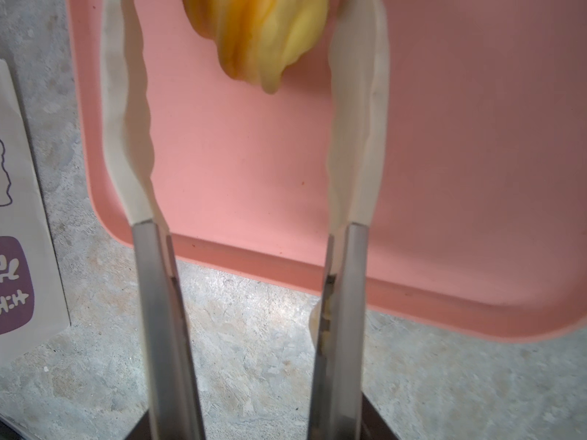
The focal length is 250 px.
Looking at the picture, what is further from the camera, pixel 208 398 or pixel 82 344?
pixel 82 344

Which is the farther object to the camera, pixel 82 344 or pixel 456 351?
pixel 82 344

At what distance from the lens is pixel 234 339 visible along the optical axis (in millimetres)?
168

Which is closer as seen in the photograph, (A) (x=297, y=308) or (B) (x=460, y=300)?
(B) (x=460, y=300)

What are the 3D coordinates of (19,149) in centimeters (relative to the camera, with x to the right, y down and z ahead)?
(-20.7, -5.1, 16.3)

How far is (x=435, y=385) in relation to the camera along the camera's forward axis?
14.6 cm

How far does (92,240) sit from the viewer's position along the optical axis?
17.9 centimetres

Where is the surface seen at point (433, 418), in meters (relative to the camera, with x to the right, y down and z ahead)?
(0.081, 0.109, 0.150)

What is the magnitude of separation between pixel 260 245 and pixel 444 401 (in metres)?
0.133

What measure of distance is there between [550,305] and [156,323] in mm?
160

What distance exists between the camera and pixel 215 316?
168 mm

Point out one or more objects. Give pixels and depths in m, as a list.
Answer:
- roll [255,41]: 0.089 m

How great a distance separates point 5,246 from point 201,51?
0.195 metres

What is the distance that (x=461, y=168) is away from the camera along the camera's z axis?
12.1cm

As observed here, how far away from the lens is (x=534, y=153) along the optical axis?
115 mm

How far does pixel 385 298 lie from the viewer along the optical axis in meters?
0.132

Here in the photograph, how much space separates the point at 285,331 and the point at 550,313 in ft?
0.410

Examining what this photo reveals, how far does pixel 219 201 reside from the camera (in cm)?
14.6
